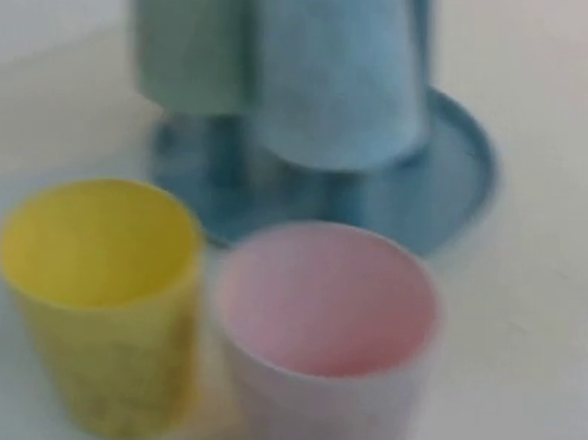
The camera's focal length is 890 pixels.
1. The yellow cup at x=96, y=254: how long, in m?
0.106 m.
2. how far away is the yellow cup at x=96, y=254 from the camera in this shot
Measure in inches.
15.2 in.
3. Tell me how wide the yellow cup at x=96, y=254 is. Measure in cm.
7.1 cm.
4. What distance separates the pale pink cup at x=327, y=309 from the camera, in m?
0.352 m.
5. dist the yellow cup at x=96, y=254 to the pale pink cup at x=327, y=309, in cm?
10.4 cm.
